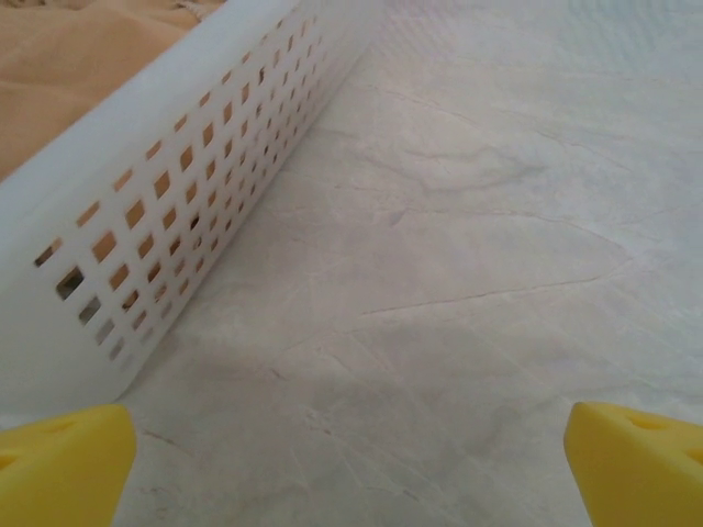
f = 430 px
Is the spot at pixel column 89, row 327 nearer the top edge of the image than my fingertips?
yes
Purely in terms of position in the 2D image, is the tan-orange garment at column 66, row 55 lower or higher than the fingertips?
higher
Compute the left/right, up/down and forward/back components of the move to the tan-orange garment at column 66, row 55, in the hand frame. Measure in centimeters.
8.4 cm left, then 7.3 cm up, then 7.4 cm forward
